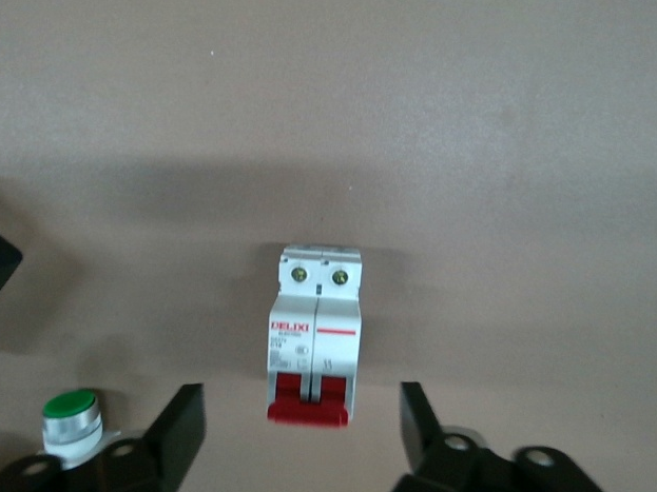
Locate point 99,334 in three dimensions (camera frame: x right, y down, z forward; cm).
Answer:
(-13.2, 5.1, 23.3)

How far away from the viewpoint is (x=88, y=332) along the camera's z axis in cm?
23.3

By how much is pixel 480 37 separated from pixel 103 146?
197 mm

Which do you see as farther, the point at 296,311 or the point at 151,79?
the point at 151,79

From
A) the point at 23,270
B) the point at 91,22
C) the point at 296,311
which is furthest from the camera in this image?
the point at 23,270

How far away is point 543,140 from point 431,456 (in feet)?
0.550

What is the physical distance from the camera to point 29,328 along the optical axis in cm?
23.4

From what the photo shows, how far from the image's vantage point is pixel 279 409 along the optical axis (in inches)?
6.40

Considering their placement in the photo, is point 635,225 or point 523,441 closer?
point 635,225

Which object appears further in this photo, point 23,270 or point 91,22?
point 23,270

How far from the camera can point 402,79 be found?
0.200 metres

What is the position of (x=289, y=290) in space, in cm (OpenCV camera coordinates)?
(-1.7, 1.9, 18.0)

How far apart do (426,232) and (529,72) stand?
92 millimetres

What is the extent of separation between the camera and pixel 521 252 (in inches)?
8.48

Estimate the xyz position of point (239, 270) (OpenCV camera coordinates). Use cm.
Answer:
(-4.8, 1.3, 22.3)

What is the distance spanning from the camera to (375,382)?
0.233 meters

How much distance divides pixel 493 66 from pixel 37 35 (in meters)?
0.225

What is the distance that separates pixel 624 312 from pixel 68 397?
315 millimetres

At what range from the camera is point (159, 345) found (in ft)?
0.765

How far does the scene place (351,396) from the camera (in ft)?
0.544

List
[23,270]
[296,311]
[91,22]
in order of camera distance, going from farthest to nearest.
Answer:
1. [23,270]
2. [91,22]
3. [296,311]

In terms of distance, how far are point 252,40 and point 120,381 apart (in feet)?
0.670

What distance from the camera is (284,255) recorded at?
0.183 meters
